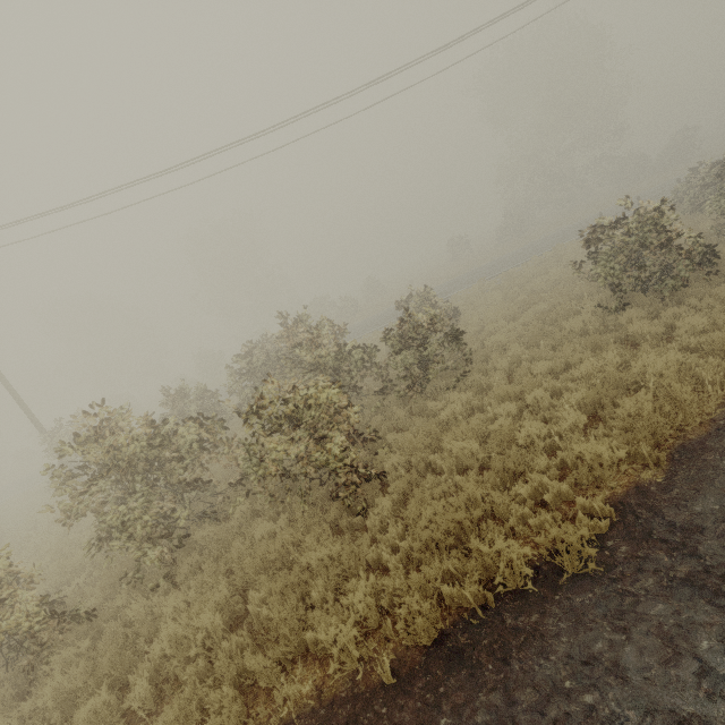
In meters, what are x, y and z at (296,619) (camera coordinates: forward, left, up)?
(5.25, 0.96, -3.71)

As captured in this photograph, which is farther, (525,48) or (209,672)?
(525,48)

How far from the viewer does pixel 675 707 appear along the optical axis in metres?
3.01

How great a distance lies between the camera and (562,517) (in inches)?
200

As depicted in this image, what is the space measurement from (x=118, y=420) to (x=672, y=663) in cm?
914

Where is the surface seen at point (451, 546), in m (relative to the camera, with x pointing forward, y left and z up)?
(5.22, -1.28, -2.65)

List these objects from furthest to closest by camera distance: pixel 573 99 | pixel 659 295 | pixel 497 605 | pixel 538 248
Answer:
pixel 573 99 > pixel 538 248 > pixel 659 295 > pixel 497 605

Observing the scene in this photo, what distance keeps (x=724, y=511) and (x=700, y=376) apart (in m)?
2.78

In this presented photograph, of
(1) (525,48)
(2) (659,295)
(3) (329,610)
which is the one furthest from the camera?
(1) (525,48)

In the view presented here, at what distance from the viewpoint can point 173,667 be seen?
17.5ft

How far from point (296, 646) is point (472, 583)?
7.97 feet

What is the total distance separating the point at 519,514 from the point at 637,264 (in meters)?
7.26

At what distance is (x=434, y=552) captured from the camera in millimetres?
5133

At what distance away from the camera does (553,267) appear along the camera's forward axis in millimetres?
17953

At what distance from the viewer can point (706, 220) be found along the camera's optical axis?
14203 millimetres

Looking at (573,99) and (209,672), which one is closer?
(209,672)

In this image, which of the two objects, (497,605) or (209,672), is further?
(209,672)

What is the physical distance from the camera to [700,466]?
4.91 meters
